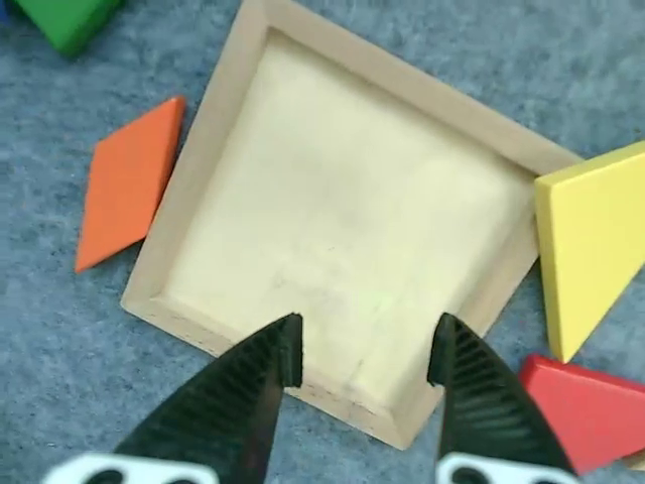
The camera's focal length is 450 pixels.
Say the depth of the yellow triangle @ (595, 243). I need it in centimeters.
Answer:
14.6
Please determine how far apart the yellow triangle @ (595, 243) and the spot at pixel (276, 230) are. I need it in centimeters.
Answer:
10.7
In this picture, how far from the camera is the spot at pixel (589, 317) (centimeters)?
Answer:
15.4
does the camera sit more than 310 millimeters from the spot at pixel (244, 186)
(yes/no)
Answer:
No
